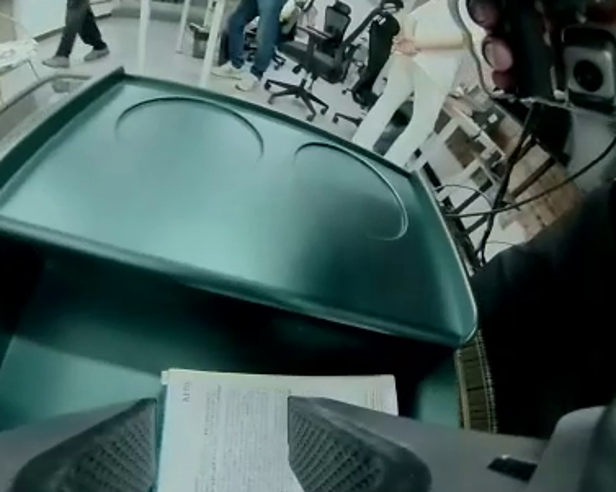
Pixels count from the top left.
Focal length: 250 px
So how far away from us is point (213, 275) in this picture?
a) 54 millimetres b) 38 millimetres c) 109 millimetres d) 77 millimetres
d) 77 millimetres
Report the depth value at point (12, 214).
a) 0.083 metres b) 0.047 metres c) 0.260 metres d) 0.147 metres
b) 0.047 metres
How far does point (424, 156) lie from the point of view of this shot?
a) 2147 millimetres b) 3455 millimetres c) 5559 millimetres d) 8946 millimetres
a) 2147 millimetres
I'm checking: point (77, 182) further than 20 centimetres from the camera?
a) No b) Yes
a) No
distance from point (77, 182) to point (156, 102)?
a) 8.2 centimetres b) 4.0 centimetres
a) 8.2 centimetres
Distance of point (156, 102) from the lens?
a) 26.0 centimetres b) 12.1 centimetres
b) 12.1 centimetres
